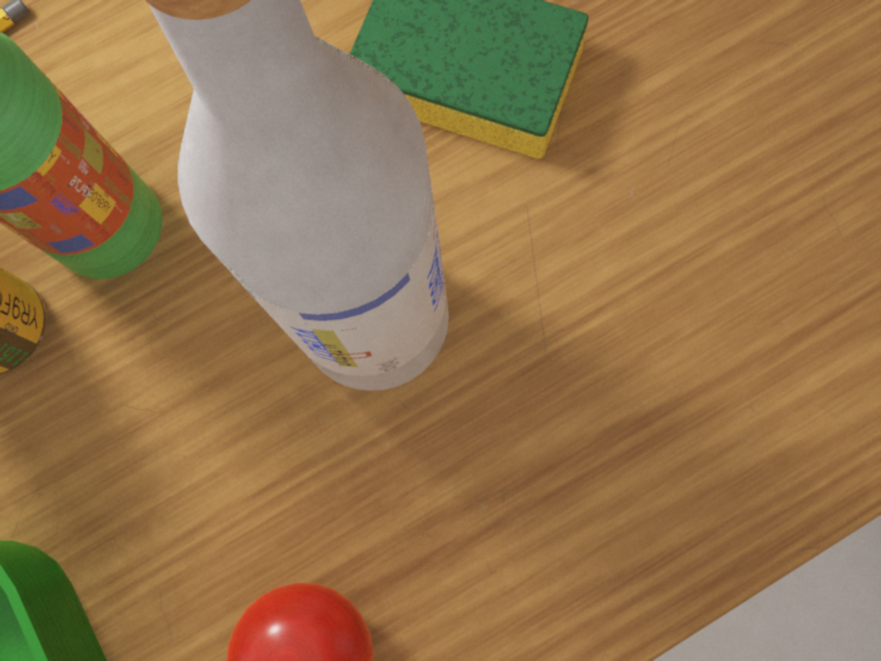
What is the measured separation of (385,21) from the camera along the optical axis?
45.2 cm

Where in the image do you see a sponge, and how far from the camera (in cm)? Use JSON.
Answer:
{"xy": [478, 64], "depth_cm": 44.4}

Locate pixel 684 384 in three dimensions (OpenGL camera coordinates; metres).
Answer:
(0.120, -0.026, -0.433)

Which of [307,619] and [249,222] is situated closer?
[249,222]

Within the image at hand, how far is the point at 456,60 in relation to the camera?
1.459 feet

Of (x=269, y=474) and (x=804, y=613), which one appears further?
(x=804, y=613)

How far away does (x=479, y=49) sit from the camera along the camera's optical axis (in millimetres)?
446

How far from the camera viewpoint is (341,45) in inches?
19.12

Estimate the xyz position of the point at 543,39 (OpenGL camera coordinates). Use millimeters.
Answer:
(52, 147, -445)

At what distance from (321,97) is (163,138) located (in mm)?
290

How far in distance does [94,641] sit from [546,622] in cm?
21.1

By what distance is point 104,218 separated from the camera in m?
0.407

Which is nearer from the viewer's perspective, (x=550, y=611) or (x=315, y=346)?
(x=315, y=346)

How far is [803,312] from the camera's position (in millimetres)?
439

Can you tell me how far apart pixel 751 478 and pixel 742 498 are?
0.011 metres

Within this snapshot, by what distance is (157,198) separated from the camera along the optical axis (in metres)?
0.468

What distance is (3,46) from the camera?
1.068 feet

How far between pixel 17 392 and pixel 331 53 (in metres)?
0.307
